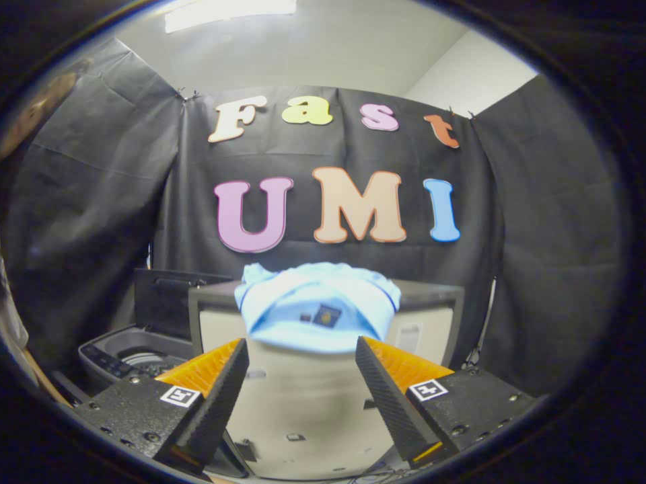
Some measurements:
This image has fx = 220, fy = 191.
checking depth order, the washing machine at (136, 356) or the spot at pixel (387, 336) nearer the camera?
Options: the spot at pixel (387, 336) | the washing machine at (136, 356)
the spot at pixel (387, 336)
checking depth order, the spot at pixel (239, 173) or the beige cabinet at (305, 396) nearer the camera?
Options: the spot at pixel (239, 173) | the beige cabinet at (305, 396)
the beige cabinet at (305, 396)
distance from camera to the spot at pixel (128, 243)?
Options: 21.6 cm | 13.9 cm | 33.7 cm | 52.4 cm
52.4 cm
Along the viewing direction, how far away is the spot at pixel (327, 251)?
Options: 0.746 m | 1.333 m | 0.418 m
0.746 m
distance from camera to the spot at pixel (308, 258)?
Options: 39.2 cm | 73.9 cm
73.9 cm
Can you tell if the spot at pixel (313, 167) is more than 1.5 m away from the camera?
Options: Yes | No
No
